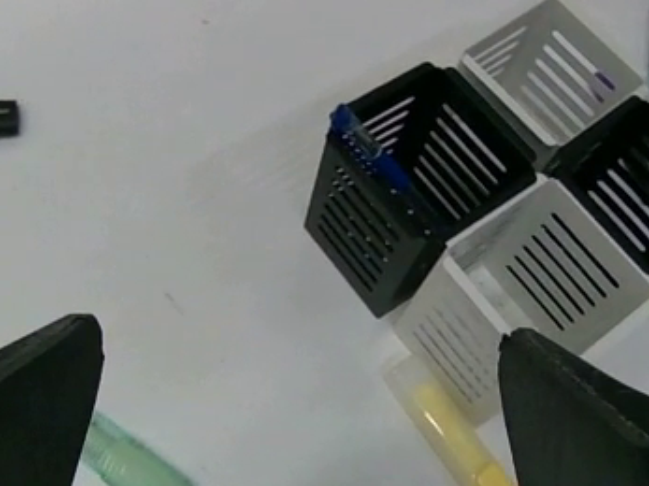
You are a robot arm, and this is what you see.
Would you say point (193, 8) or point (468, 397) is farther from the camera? point (193, 8)
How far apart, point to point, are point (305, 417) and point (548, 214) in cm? 17.0 centimetres
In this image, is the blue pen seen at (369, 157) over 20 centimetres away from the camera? yes
